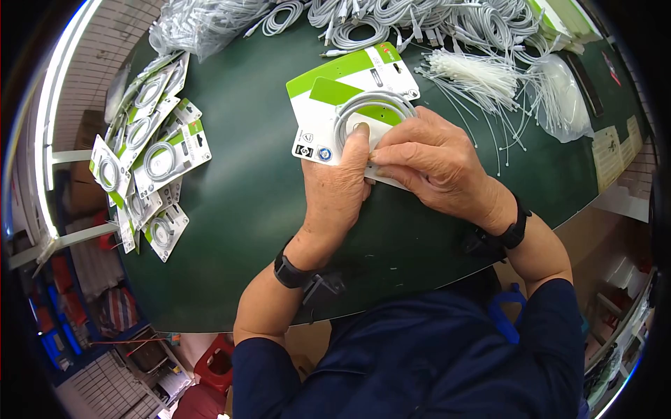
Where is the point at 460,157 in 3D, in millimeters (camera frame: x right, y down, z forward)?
(104, -52, 153)

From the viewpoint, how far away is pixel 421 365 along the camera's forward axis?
17.7 cm

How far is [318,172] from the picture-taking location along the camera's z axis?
0.210 meters

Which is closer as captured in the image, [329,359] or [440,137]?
[440,137]

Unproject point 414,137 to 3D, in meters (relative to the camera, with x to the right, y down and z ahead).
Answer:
(0.070, -0.073, 0.172)

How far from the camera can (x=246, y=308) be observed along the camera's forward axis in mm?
288

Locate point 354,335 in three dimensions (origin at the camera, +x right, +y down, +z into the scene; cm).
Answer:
(2.8, 16.5, 27.8)

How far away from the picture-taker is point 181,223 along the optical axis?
1.289 feet

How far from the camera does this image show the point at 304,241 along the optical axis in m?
0.233

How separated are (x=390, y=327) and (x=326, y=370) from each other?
0.351 ft

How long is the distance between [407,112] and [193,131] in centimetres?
38.7

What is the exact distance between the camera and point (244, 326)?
288 mm

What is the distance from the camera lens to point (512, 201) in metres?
0.194

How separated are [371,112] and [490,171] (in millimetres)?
203

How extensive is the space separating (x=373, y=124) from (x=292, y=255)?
17.2cm

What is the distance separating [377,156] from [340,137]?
4.2 cm

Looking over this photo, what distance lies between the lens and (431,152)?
0.162 m

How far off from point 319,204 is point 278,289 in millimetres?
133

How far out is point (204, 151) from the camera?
0.346 m
